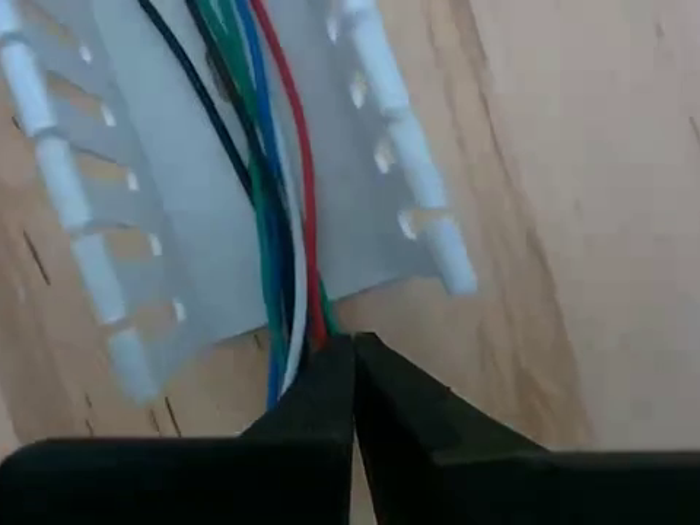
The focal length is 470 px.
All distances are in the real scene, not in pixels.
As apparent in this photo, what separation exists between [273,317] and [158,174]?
0.04 m

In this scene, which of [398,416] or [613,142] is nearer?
[398,416]

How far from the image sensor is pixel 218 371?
10.5 centimetres

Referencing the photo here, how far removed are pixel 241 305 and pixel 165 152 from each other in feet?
0.13

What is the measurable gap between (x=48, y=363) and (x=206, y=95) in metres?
0.07

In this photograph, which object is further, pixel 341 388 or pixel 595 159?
pixel 595 159

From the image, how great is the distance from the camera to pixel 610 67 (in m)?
0.11

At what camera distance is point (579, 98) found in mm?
108

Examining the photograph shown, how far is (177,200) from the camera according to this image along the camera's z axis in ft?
0.34

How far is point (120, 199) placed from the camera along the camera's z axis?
8.6cm

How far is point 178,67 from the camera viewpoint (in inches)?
4.02

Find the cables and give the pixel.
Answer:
(271,196)

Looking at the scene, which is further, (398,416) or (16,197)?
(16,197)

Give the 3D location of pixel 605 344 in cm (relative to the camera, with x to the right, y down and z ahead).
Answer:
(5.7, 1.8, 11.0)

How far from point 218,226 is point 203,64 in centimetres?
3.6

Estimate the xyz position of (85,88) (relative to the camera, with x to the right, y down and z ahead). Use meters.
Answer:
(-0.052, -0.034, 0.088)

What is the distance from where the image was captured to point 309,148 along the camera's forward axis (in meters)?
0.10

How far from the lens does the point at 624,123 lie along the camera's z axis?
10.9 cm
